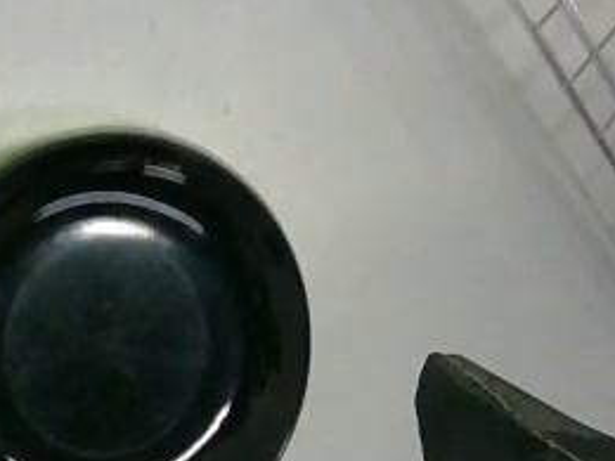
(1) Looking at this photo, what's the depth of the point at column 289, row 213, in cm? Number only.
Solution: 36.5
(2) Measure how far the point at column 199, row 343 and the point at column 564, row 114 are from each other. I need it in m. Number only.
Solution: 0.216
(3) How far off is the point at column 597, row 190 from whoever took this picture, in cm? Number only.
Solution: 46.0
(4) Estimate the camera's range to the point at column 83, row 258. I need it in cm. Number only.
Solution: 30.5
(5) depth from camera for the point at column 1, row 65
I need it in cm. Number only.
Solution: 30.1
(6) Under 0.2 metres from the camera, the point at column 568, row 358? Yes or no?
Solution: no
